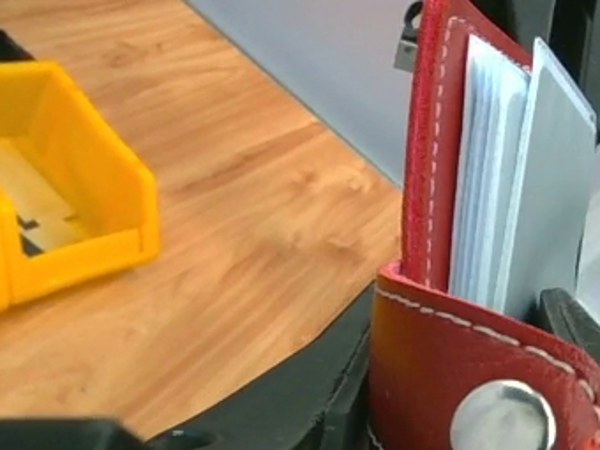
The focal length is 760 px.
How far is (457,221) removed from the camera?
111mm

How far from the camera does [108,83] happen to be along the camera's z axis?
0.814m

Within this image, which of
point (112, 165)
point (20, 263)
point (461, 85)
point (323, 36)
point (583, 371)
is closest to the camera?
point (583, 371)

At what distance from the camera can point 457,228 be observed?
0.365ft

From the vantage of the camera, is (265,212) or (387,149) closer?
(265,212)

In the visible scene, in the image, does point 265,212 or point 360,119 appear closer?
point 265,212

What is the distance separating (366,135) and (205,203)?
32.9 cm

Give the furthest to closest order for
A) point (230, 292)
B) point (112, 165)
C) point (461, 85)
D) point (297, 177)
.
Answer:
point (297, 177)
point (230, 292)
point (112, 165)
point (461, 85)

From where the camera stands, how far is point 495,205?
0.113 metres

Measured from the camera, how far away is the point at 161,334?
0.636 meters

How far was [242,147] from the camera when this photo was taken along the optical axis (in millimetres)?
844

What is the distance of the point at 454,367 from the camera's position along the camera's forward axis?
8.5cm

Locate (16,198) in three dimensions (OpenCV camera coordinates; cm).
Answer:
(-21.5, -2.2, 65.9)

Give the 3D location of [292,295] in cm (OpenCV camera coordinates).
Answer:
(-0.4, 6.5, 72.7)

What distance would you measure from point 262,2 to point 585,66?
880mm

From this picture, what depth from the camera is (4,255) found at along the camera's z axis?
55.6 cm

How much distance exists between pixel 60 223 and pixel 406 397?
60.5cm

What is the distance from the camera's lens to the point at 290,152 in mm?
875

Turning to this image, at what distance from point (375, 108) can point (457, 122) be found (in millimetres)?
894

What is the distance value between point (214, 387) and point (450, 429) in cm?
55.2

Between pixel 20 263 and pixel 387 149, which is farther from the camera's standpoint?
pixel 387 149

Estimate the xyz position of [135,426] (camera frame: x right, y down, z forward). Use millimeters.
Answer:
(-110, 140, 577)

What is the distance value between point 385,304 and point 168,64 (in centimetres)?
82.1
